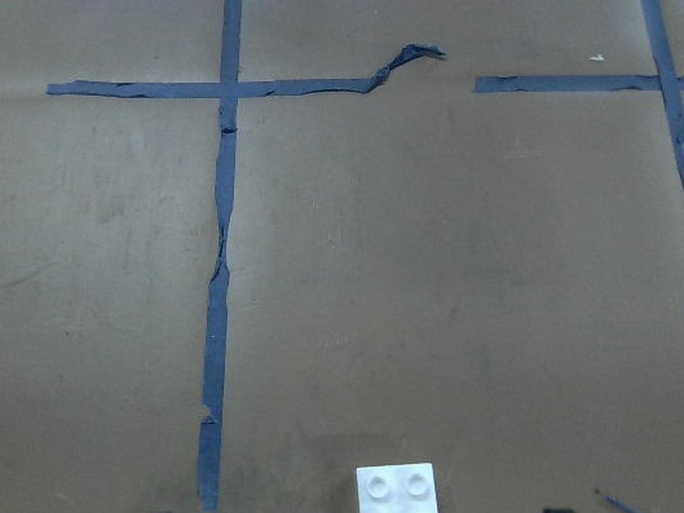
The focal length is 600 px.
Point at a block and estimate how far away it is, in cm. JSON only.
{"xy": [398, 494], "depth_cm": 24.5}
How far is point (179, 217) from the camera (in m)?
0.308
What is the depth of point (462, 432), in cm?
27.1
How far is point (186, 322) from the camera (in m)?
0.291
